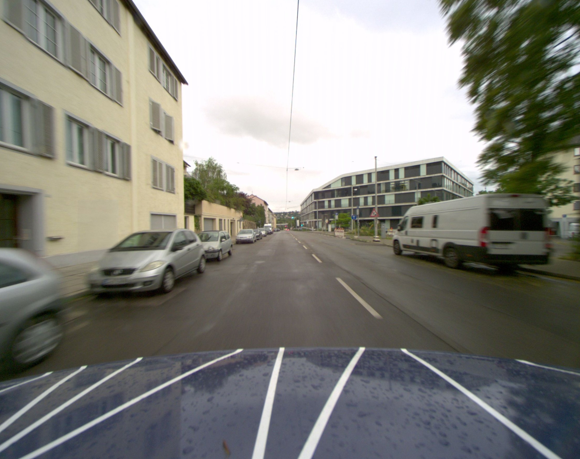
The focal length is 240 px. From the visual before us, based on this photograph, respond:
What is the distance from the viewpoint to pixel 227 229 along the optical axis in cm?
3171

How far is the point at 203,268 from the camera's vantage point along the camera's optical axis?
837 cm

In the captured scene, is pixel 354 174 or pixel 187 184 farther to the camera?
pixel 354 174

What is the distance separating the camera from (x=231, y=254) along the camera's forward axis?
13378 mm

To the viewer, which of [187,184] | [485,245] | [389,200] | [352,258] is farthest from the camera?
[389,200]

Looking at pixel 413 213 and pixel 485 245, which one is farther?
pixel 413 213

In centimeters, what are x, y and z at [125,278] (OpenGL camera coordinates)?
(-360, -107, -505)

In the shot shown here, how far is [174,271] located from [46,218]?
213 inches

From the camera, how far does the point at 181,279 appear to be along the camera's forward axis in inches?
260

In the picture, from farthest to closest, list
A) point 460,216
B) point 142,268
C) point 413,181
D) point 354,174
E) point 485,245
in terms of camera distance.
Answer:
point 354,174 → point 413,181 → point 460,216 → point 485,245 → point 142,268

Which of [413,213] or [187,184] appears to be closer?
[413,213]

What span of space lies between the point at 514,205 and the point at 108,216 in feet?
49.4

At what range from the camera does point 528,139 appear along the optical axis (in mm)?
7356

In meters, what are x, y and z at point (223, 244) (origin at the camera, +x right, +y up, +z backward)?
(-3.32, -0.74, -11.62)

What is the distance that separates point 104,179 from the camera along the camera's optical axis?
10017mm

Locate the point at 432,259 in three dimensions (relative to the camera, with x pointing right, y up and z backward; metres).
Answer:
(5.75, -1.20, -9.80)

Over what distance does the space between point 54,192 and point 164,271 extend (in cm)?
598

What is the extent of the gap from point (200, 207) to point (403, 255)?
1796 cm

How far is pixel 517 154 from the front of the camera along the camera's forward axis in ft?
25.5

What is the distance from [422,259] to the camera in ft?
31.9

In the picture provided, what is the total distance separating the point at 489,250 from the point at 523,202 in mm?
1750

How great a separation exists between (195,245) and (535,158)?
36.2ft

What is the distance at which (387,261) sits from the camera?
29.2 ft
